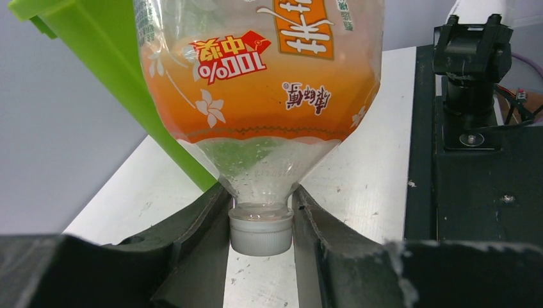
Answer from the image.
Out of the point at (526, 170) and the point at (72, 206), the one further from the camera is the point at (72, 206).
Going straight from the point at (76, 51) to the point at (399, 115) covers 509 mm.
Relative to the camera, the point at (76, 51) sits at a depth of 335 mm.
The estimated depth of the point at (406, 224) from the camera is 366 mm.
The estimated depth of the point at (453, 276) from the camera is 31 mm.
